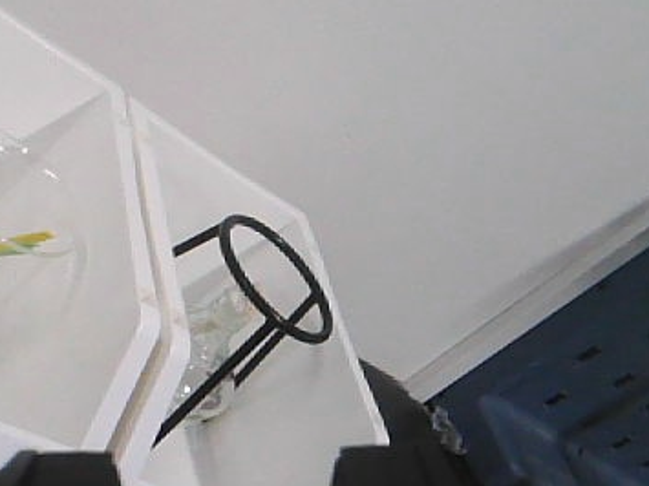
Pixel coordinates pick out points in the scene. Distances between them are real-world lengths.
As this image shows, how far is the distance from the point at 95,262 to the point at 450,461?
500mm

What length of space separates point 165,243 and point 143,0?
189 mm

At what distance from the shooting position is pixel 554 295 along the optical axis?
0.812 m

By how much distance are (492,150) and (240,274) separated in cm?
32.6

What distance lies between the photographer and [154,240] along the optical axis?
0.417 m

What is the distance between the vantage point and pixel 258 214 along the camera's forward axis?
58.2cm

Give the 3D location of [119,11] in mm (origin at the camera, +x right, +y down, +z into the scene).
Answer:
(-123, -138, 538)

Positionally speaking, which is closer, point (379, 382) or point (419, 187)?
point (419, 187)

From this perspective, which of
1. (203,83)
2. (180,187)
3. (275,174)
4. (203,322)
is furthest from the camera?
(275,174)

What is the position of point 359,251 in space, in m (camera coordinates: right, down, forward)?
(0.026, 0.008, 0.730)

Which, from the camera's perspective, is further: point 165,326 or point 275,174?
point 275,174

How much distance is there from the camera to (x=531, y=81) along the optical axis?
66.2 centimetres

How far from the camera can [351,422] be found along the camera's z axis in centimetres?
47.7

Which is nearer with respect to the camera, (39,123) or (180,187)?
(39,123)

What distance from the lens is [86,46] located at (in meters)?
0.546

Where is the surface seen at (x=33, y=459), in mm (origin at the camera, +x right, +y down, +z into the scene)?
(-35, 27, 106)

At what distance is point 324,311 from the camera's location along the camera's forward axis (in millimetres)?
480

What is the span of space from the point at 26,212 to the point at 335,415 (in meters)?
0.193

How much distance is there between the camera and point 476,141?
2.247ft

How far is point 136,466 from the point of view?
0.367 metres

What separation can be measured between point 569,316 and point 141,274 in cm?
52.4

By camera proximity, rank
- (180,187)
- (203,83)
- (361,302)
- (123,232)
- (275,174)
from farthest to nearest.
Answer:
(361,302) > (275,174) > (203,83) > (180,187) > (123,232)

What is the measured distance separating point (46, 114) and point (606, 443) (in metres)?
0.703
